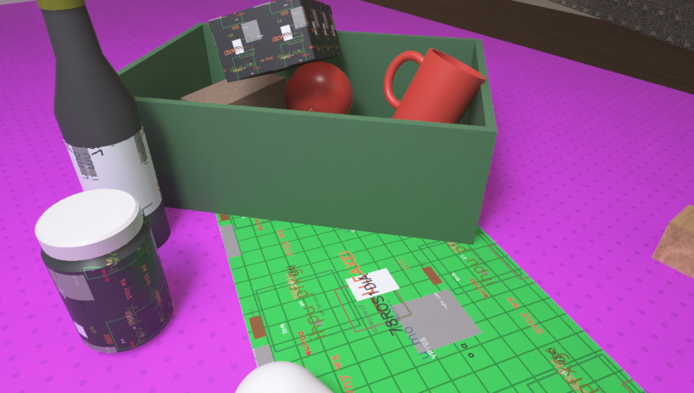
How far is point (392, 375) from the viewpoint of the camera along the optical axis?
33.1 cm

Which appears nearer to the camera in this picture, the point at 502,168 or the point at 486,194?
the point at 486,194

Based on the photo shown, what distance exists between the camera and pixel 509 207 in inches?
19.58

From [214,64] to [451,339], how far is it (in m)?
0.507

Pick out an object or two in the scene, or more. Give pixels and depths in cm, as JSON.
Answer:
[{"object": "mug", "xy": [434, 88], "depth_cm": 45.5}, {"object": "jar", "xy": [105, 268], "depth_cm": 29.7}, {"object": "bottle", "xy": [100, 115], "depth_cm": 35.3}, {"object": "box", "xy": [275, 38], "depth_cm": 44.8}]

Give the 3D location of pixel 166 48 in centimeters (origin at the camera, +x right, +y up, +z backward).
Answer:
(-21.5, 17.6, -55.7)

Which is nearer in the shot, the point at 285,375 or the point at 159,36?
the point at 285,375

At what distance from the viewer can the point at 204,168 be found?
45.5 centimetres

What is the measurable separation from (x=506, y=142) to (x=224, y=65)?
370 mm

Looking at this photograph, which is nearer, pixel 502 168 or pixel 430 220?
pixel 430 220

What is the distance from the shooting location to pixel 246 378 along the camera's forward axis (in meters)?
0.273

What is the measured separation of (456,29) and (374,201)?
76.3cm

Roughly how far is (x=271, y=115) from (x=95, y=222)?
168 mm

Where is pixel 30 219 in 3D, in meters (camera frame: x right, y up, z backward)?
(-0.323, -0.023, -0.477)

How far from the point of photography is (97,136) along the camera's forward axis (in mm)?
360

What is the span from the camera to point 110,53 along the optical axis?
90.5 centimetres

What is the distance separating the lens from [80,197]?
1.061ft

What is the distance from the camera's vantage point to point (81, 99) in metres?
0.347
